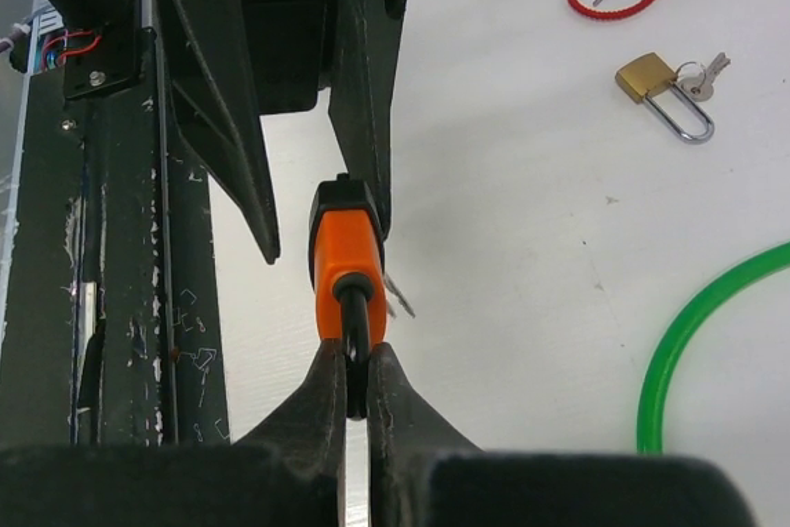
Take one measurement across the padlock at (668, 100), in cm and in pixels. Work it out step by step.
Physical size ≈ 7.5 cm
Opposite edges: (630, 62), (708, 140)
Size in pixels = √((708 − 630)² + (140 − 62)²) = 110 px
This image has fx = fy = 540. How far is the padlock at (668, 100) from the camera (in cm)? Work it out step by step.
Depth = focal length × physical size ÷ size in pixels = 540 × 7.5 ÷ 110 = 36.8 cm
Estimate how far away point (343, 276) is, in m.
0.142
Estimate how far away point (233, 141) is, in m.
0.181
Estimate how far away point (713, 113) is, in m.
0.352
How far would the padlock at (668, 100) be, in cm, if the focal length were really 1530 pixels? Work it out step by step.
Depth = focal length × physical size ÷ size in pixels = 1530 × 7.5 ÷ 110 = 104.3 cm
